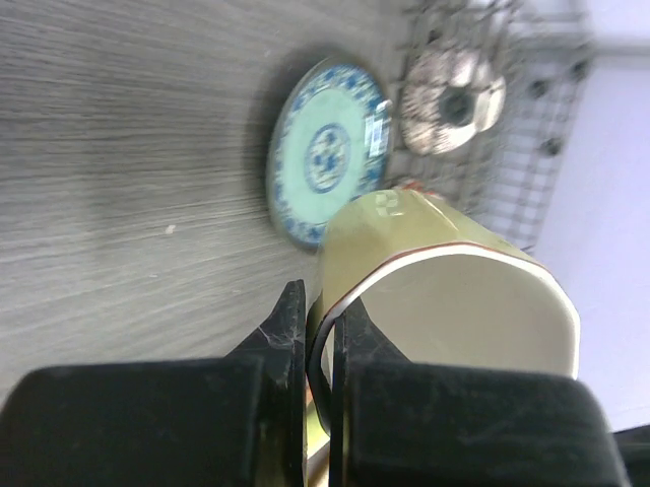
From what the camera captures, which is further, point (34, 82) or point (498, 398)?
point (34, 82)

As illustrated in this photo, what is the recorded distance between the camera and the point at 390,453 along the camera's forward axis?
1.25 inches

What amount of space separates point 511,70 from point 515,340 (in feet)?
1.92

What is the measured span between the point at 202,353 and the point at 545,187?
26.08 inches

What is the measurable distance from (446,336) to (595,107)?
0.67 meters

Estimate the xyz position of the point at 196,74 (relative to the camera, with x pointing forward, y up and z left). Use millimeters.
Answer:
(207, 89, 68)

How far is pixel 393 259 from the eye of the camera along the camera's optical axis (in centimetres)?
11.3

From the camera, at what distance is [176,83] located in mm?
200

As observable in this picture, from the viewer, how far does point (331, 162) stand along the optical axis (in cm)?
31.7

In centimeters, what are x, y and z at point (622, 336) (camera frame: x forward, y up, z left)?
(68.3, -15.9, -51.6)

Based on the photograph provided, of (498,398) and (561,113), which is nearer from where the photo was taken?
(498,398)

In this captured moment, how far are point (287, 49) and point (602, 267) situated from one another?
68.1 cm

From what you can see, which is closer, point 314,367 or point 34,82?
point 314,367

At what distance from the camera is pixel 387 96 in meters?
0.33

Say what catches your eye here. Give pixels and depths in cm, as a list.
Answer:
- pale yellow mug (447,294): 16.4 cm

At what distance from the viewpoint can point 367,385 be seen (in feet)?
0.12

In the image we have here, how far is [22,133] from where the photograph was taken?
6.15 inches

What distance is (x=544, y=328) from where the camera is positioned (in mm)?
140
